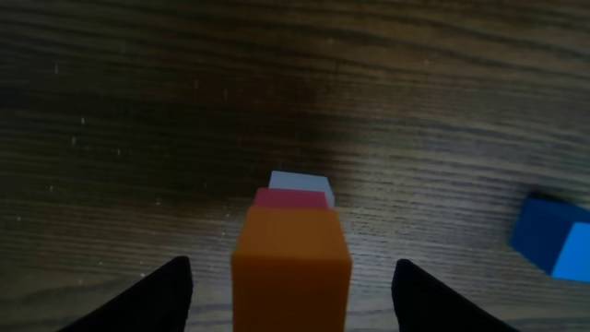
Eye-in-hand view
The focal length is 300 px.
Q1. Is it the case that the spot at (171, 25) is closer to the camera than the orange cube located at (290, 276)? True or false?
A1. false

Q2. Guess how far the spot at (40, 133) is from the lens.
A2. That's 5.3 inches.

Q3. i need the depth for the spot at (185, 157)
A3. 5.4 inches or so.

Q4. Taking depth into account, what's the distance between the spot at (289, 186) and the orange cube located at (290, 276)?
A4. 2.5 inches or so.

